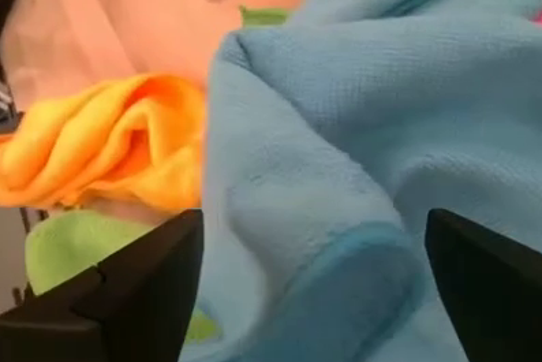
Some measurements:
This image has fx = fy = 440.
Q1. Relative to the green towel at (73, 241), is the camera's pointing error a leftward one?
A1. No

Q2. To protect a centred gripper from the green towel at (73, 241), on which side should a bumper pad go, left or right?
A2. Left

